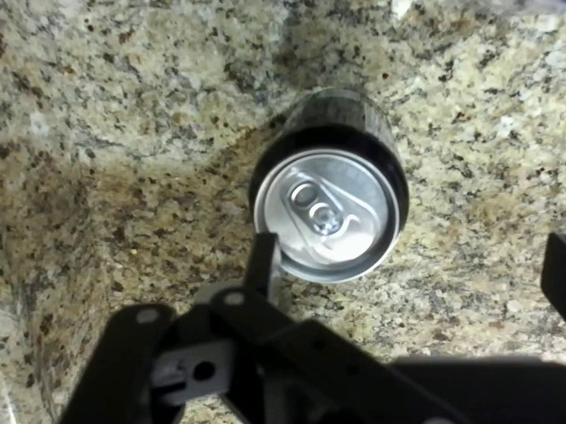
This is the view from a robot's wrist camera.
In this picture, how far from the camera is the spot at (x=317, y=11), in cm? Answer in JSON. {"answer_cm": 26.8}
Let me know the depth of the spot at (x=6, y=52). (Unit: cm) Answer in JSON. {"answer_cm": 25.8}
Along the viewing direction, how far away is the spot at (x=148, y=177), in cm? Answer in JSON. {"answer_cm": 32.1}
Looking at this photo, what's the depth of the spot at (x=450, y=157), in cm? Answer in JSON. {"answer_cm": 28.7}
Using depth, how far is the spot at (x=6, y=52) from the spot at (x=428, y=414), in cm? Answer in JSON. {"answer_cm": 27.0}
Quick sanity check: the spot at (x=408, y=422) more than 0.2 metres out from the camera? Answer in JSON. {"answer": false}
